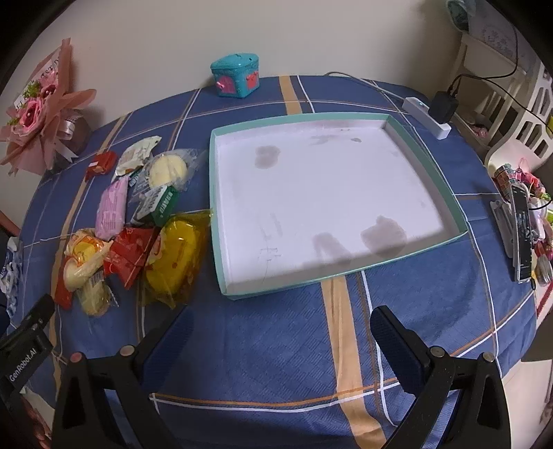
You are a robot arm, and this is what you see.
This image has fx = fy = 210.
Input: Estimate depth: the small teal tin at pixel (237, 79).
Output: About 0.310 meters.
Input: Looking at this photo, what's the depth of the shallow teal box at pixel (456, 212)?
Output: About 0.203 meters.
Input: What's the distance to the yellow bag at pixel (176, 256) from the camera position?
Output: About 0.178 meters.
